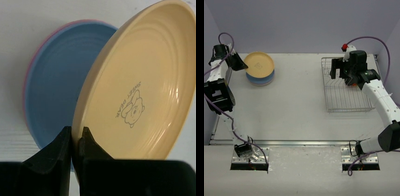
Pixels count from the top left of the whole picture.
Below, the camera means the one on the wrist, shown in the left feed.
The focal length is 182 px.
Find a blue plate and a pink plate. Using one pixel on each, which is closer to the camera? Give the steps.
Blue plate: at (58, 80), depth ≈ 24.0 cm
Pink plate: at (31, 65), depth ≈ 21.0 cm
Comparison: 21.0 < 24.0
Closer: pink plate
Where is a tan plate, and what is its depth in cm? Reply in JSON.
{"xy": [142, 80], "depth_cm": 18.0}
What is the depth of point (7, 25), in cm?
21.4
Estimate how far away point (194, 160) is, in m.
0.478
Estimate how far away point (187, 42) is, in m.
0.189
